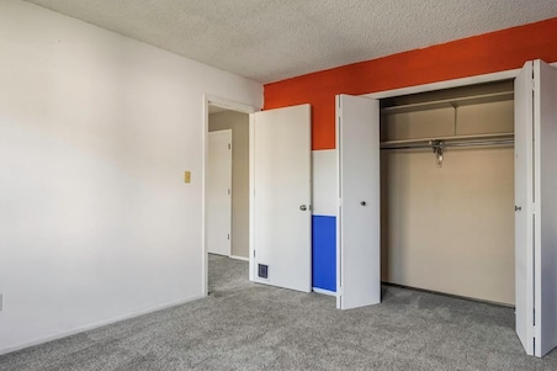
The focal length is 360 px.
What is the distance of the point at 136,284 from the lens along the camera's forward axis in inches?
128

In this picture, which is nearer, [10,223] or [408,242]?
[10,223]

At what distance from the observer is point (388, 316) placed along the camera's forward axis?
10.6ft

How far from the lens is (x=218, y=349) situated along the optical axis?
2539 mm

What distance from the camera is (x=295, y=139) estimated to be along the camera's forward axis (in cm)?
417

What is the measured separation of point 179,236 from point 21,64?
191 cm

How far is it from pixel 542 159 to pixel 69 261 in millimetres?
3568

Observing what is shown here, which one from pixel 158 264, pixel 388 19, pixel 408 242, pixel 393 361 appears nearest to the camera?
pixel 393 361

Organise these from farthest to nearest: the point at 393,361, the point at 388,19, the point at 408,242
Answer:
the point at 408,242 → the point at 388,19 → the point at 393,361

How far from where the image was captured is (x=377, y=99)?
3762 mm

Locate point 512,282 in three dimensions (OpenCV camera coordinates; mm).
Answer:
(2286, 957, 3508)

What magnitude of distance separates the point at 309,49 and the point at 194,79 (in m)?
1.23

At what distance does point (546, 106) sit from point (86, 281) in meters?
3.71

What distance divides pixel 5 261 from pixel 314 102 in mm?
3277

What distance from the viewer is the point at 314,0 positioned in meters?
2.58

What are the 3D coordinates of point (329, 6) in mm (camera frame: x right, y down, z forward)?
(374, -1302, 2668)

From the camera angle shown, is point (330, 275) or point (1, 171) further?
point (330, 275)

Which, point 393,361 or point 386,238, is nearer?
point 393,361

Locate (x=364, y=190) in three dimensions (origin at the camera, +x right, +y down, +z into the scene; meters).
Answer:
(0.85, 0.05, 3.57)

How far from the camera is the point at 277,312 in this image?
3334mm

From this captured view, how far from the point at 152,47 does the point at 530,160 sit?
3262 mm

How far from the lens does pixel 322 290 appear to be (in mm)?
4006

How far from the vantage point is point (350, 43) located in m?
3.37
